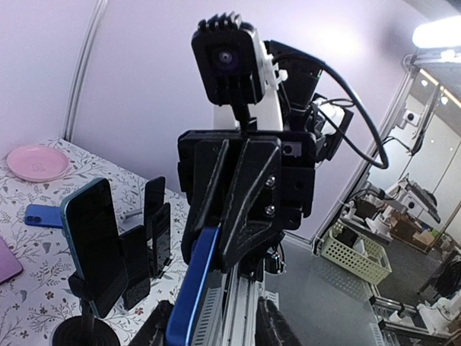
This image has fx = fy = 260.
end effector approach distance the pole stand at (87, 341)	4.2 inches
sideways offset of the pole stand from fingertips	left 7.6 inches
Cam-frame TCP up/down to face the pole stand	down
